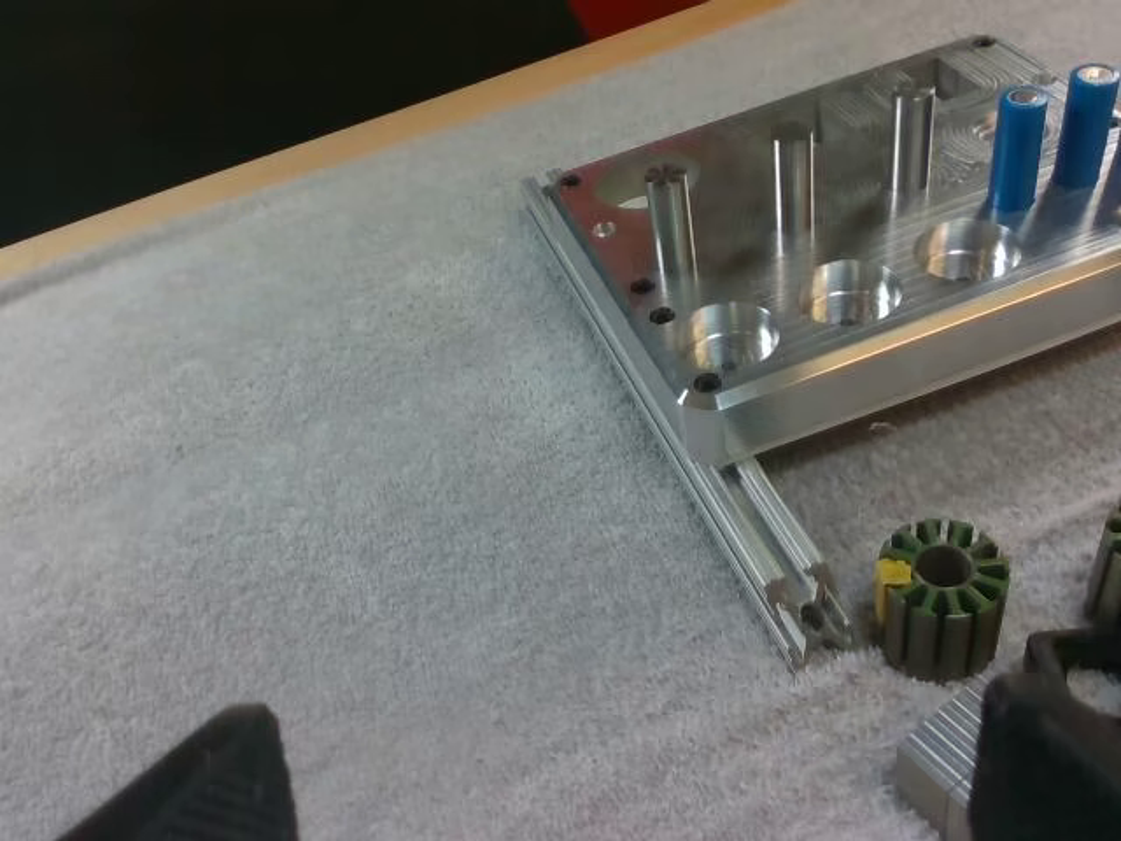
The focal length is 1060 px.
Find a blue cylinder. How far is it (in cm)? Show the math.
Location: (1022, 113)
Edge pixels: (1008, 210), (1025, 87)
Span in pixels = sqrt((1025 - 1008)^2 + (210 - 87)^2) = 124 px
Actual span ≈ 4.7 cm
Depth = focal length * actual span / span in pixels = 1060 * 4.7 / 124 = 40.2 cm
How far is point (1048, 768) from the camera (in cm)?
8.4
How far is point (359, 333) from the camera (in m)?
0.54
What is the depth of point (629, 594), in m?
0.40
